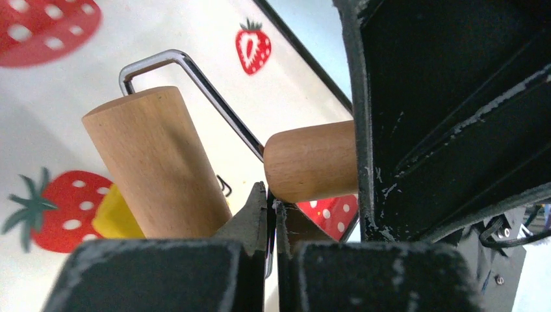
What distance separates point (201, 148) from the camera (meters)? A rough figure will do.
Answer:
0.13 meters
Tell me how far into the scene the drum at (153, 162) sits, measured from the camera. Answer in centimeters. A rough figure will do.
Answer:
11 centimeters
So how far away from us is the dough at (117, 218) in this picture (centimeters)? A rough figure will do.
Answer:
17 centimeters
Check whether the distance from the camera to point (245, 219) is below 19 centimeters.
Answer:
Yes
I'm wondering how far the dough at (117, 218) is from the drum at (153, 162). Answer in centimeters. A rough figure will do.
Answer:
8 centimeters
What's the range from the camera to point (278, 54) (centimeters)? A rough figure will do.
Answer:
24 centimeters
